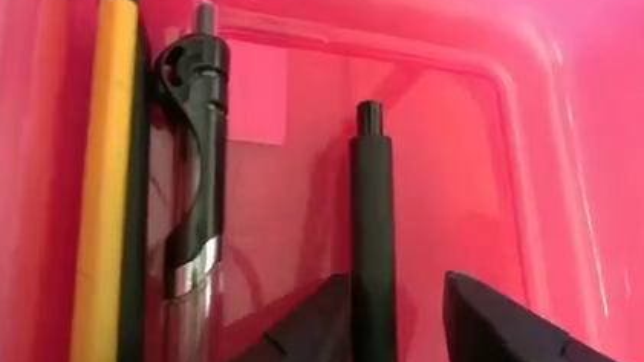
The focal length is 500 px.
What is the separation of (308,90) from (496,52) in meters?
0.06

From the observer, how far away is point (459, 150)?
0.14 m

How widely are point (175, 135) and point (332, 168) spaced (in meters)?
0.04

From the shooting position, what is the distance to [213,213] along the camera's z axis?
0.307 ft

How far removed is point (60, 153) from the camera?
0.324ft

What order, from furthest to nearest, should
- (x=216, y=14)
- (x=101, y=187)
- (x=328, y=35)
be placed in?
1. (x=328, y=35)
2. (x=216, y=14)
3. (x=101, y=187)

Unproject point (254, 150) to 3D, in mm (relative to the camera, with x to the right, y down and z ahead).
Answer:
(-15, -7, 115)

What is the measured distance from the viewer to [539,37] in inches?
5.72

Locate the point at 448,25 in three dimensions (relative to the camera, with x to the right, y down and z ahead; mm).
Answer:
(37, -45, 144)

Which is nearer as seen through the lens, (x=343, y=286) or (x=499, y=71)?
(x=343, y=286)

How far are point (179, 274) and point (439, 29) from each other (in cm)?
10.0

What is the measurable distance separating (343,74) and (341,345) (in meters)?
0.07

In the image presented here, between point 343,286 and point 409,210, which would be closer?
point 343,286

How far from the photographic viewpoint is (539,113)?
144 mm

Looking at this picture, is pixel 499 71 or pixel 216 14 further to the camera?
pixel 499 71

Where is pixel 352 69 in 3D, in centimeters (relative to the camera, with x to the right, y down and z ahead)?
(0.8, -2.9, 13.2)

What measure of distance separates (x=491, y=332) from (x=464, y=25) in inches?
3.91

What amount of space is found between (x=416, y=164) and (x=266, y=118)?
0.137 feet

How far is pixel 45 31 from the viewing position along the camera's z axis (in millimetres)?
103

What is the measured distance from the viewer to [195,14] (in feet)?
0.35

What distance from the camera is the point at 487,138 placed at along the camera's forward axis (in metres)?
0.14

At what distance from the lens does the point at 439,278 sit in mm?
124

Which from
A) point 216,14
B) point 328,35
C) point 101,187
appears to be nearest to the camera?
point 101,187
